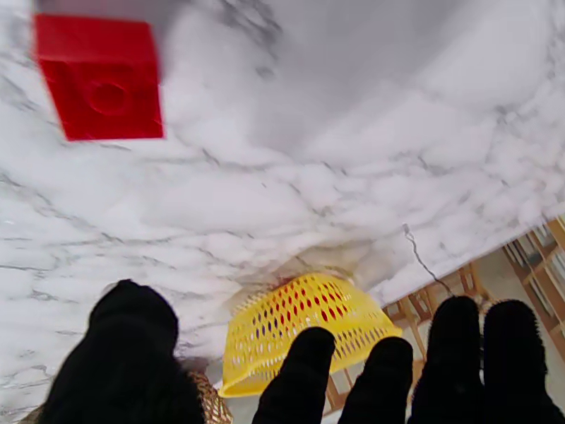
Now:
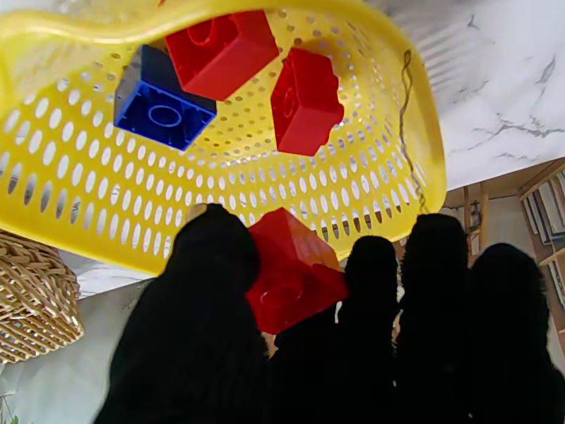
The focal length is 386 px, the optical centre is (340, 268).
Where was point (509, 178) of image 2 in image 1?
hidden
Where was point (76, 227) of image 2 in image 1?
[248, 383]
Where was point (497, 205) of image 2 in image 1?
hidden
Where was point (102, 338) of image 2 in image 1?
hidden
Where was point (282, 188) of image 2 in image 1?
hidden
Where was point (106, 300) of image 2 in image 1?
hidden
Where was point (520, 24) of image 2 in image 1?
[417, 244]
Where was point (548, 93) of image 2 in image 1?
[449, 248]
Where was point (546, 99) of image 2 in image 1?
[450, 249]
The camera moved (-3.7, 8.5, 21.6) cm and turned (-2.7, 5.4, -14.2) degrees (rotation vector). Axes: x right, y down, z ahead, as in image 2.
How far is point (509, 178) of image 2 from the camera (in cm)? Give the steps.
In image 1: hidden, so can't triangulate
Depth ≈ 66.7 cm
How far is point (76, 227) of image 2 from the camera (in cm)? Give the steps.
In image 1: (248, 383)
Lens distortion: small
Without the rotation = (248, 383) rotated by (2.7, -5.4, 14.2) degrees = (186, 336)
Parallax in x = 186 − 76 = 110 px
Pixels from centre = 186 − 340 = -154 px
Depth = (focal length × move right − pixels from centre × move ahead) ÷ parallax = (386 × (-3.7) − (-154) × 21.6) ÷ 110 = (-1428.2 − (-3326.4)) ÷ 110 = 1898.2 ÷ 110 = 17.3 cm
